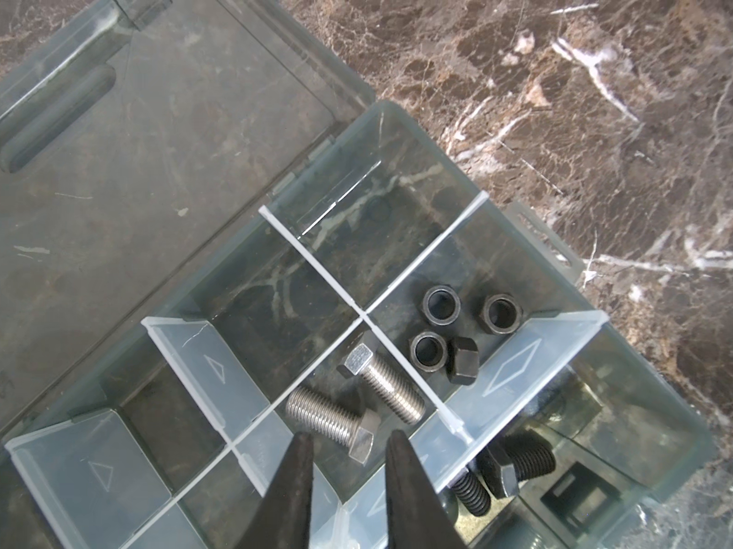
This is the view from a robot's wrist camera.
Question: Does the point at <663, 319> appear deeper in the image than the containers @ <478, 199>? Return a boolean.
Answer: True

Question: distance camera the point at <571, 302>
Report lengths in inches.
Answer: 5.6 inches.

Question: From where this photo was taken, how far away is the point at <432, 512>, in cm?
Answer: 6.5 centimeters.

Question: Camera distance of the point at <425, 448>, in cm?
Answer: 15.0 centimeters.

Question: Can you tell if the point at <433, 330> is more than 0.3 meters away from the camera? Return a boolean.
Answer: False

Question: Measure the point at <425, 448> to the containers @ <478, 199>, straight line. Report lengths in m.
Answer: 0.111 meters.

